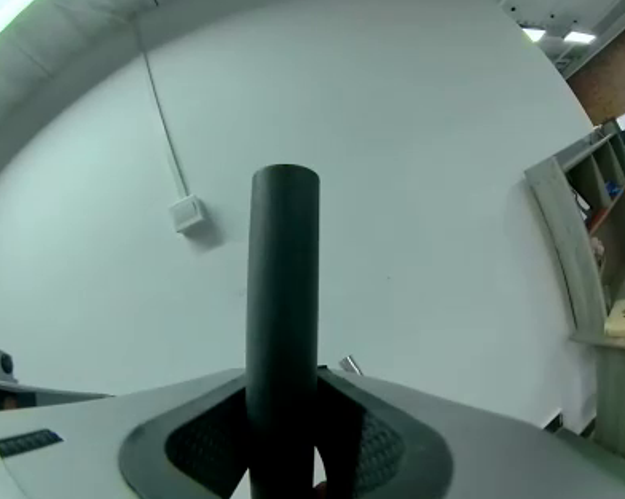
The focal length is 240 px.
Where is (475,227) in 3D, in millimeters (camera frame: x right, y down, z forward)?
(513, -67, 682)

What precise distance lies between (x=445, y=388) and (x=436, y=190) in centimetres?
59.5

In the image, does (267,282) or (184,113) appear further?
(184,113)

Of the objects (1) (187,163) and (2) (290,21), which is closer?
(1) (187,163)

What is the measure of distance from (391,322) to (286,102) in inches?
29.43

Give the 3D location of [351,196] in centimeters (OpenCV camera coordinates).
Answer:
(11.3, -15.1, 68.0)

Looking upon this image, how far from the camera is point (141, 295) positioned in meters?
0.611

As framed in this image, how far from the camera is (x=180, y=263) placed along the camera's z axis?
2.073ft

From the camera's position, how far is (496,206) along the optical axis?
69.3 cm

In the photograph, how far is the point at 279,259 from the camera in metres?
0.087

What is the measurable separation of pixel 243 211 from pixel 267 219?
0.607 metres

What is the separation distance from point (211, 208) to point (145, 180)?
0.850ft

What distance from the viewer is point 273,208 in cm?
9.1

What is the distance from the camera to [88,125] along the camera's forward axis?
2.194 ft

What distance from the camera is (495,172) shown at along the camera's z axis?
2.319ft

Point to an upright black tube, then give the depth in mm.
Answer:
[281, 359], 82 mm

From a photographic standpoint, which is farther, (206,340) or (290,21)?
(290,21)

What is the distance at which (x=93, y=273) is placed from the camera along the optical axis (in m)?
0.605
